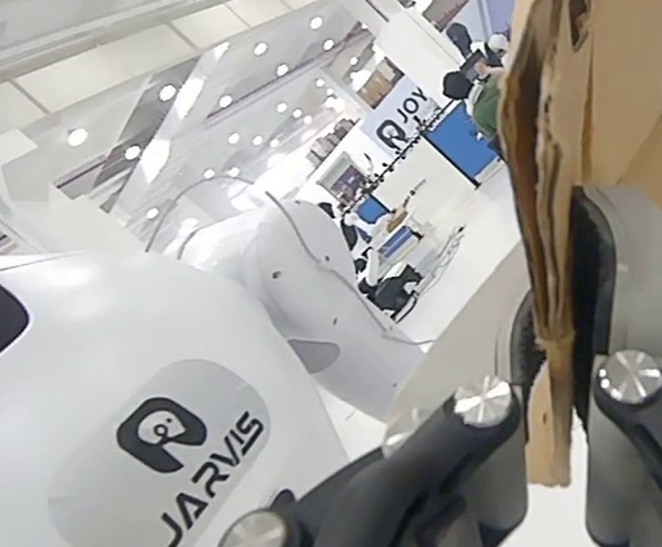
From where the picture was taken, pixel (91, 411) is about twelve inches away.
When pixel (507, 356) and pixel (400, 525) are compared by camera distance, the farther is pixel (507, 356).
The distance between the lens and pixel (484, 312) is four inches.
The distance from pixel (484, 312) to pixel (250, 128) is two hundred fifty inches.
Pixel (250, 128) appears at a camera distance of two hundred forty-seven inches.
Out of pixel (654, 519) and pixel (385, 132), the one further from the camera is pixel (385, 132).
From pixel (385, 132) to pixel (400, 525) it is two hundred thirty-one inches.
